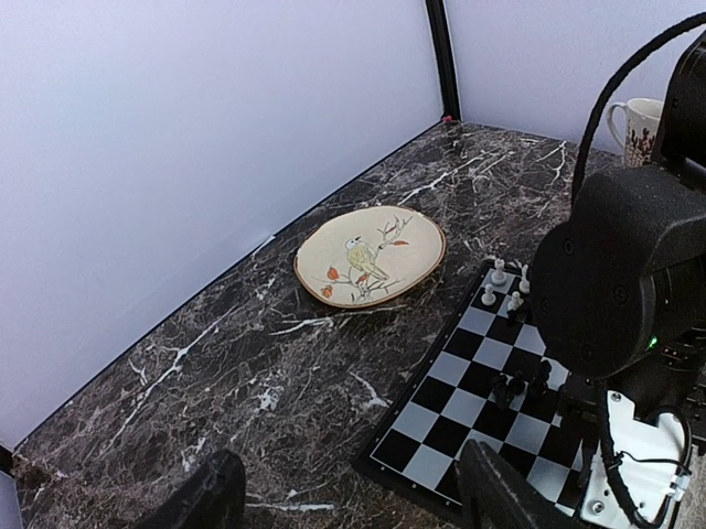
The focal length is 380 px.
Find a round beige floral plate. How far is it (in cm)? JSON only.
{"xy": [368, 254], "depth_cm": 51.3}
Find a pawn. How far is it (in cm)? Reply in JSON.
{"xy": [489, 298], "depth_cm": 38.6}
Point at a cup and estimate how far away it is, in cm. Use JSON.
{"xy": [643, 112], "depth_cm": 42.3}
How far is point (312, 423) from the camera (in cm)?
35.5
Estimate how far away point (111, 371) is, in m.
0.474
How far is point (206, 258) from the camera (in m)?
0.584
